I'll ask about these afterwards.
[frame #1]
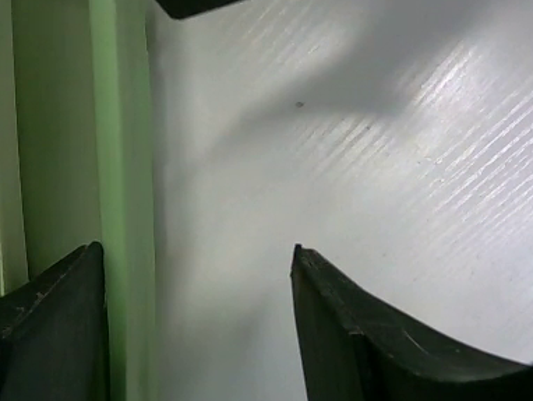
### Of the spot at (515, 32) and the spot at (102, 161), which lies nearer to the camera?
spot at (102, 161)

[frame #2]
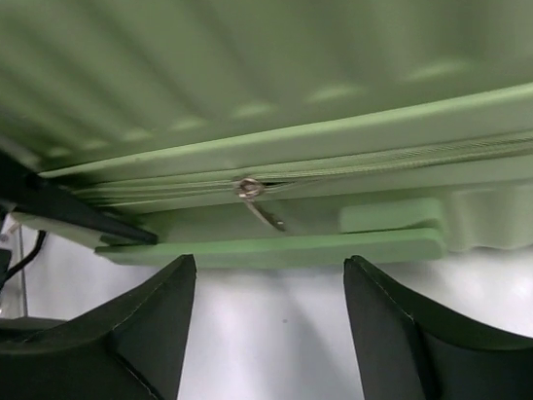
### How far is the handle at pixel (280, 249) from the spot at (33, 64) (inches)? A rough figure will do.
5

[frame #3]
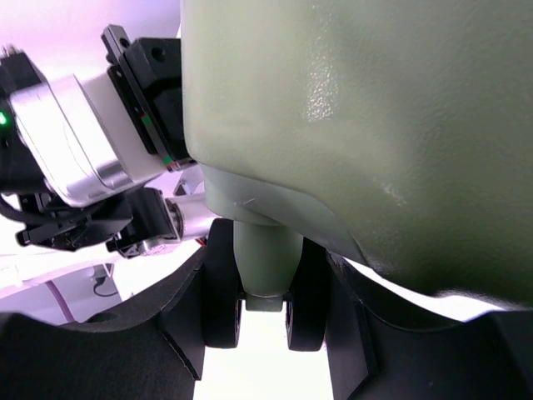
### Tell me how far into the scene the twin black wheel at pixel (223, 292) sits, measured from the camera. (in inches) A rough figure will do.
4

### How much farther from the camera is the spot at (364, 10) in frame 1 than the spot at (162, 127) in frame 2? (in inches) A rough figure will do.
3

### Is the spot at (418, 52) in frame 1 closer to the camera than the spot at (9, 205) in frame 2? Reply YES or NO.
NO.

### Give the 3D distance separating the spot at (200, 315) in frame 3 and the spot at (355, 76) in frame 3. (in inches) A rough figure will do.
3

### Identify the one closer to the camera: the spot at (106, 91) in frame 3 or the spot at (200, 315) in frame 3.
spot at (200, 315) in frame 3

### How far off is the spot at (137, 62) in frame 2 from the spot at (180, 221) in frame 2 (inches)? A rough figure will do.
4

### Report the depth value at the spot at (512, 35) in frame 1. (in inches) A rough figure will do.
8

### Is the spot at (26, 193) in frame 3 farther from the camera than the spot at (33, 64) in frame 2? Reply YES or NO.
YES.

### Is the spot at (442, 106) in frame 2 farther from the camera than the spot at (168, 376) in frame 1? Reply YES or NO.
NO.

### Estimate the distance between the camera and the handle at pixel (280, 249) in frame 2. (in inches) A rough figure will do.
7

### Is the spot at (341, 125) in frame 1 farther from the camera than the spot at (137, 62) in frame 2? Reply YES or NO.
YES.

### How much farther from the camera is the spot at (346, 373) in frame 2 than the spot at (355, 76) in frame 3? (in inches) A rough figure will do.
7

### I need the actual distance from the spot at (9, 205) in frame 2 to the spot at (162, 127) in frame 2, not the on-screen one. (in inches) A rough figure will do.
4

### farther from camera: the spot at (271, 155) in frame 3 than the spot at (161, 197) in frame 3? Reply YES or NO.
NO.

